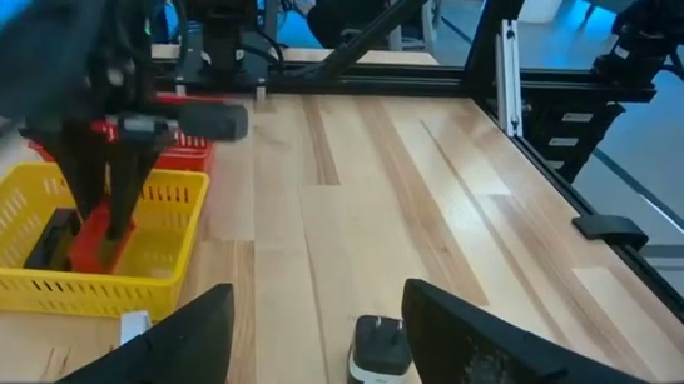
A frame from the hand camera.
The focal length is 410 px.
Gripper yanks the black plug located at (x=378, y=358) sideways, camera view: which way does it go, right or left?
left
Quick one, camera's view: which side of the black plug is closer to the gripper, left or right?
left
